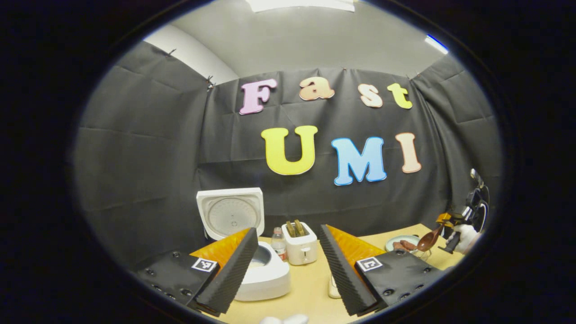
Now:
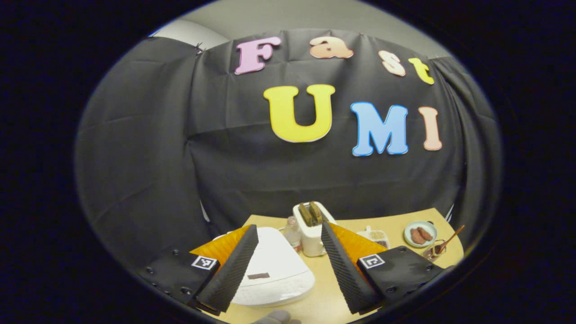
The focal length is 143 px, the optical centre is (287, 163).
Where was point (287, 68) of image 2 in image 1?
[280, 110]
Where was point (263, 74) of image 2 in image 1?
[261, 115]
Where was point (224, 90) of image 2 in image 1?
[231, 129]
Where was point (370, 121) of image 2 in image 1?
[349, 155]
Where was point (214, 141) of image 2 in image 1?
[220, 170]
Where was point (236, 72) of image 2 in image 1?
[240, 112]
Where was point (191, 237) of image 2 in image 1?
[189, 250]
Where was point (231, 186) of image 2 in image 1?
hidden
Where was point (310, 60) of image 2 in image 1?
[299, 103]
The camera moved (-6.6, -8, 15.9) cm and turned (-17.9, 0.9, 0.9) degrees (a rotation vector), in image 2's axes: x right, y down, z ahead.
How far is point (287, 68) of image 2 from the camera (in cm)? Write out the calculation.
Match in image 1: (280, 110)
Lens distortion: too large to triangulate
Estimated depth: about 62.6 cm
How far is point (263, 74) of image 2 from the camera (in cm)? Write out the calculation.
Match in image 1: (261, 115)
Lens distortion: too large to triangulate
Estimated depth: about 64.8 cm
